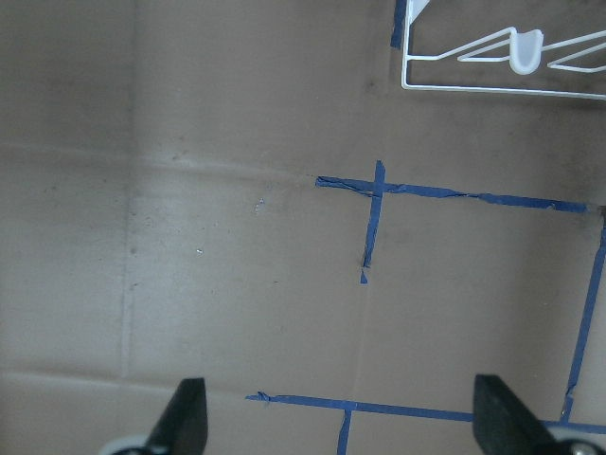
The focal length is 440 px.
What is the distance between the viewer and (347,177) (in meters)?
0.45

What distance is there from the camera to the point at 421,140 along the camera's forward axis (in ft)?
1.44

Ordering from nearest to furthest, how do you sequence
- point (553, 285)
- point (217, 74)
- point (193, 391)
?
point (193, 391)
point (217, 74)
point (553, 285)

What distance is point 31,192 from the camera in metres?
0.45

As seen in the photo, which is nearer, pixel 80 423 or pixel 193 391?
pixel 193 391

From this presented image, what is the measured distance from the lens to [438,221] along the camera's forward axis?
45.2cm

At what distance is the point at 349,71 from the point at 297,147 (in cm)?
8.9

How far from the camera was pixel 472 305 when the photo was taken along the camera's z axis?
465 mm

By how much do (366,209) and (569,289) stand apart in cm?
23.1

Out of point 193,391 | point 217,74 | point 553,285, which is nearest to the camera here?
point 193,391

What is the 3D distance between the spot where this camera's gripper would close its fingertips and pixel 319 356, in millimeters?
326

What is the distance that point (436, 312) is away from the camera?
467 mm

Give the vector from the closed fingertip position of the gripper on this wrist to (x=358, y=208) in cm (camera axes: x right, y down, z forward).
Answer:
(4.3, -7.8, 29.0)

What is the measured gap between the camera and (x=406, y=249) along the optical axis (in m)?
0.46

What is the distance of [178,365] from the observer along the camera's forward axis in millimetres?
478

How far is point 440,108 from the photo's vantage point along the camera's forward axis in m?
0.43

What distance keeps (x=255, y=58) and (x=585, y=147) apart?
340 millimetres

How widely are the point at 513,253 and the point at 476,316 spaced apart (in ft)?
0.25

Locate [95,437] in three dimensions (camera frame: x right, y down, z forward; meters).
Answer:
(-0.235, 0.235, 0.492)

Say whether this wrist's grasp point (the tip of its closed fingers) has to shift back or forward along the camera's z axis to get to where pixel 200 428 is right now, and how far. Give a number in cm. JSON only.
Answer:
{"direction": "back", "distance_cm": 2.2}

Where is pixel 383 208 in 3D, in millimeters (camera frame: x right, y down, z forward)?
(81, -20, 450)

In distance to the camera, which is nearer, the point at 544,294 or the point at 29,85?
the point at 29,85

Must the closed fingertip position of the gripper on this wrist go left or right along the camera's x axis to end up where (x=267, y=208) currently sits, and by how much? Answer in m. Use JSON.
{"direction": "left", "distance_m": 0.050}

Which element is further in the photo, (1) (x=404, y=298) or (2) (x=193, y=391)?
(1) (x=404, y=298)

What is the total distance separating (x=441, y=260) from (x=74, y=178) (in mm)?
386

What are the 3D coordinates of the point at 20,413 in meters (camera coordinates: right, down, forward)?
(-0.318, 0.208, 0.488)

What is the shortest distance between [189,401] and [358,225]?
0.34 meters
